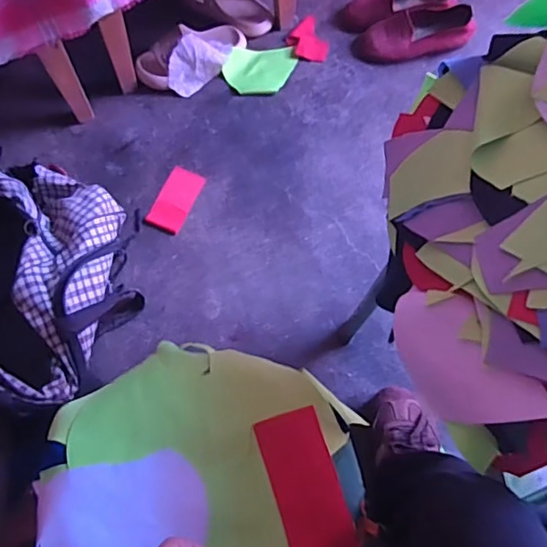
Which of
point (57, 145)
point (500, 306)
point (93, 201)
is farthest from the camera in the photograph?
point (57, 145)

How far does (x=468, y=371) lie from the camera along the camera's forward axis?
1.401ft

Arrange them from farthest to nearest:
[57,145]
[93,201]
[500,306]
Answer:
[57,145], [93,201], [500,306]

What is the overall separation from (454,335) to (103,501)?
1.150 feet

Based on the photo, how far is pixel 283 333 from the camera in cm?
88.2

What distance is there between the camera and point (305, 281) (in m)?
0.92

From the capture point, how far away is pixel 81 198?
2.911ft

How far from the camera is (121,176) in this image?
3.186 feet

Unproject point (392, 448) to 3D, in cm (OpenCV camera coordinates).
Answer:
(15.6, 23.1, 73.1)

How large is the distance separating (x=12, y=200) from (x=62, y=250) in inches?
4.33

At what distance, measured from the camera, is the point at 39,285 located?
791mm

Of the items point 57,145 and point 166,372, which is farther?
point 57,145

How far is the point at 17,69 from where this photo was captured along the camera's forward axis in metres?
1.04

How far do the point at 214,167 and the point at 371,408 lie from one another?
49.3 centimetres

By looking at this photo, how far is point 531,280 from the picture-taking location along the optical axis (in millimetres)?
402

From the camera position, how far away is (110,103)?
105.6 centimetres

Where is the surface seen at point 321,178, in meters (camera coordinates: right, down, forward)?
(0.084, -0.168, 0.994)

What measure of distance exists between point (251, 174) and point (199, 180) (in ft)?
0.31

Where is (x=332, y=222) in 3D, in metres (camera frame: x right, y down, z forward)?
(0.099, -0.087, 0.959)

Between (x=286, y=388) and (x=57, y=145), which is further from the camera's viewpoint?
(x=57, y=145)

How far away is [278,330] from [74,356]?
31.3 cm

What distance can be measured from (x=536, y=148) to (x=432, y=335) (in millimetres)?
161

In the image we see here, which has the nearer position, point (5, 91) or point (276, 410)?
point (276, 410)
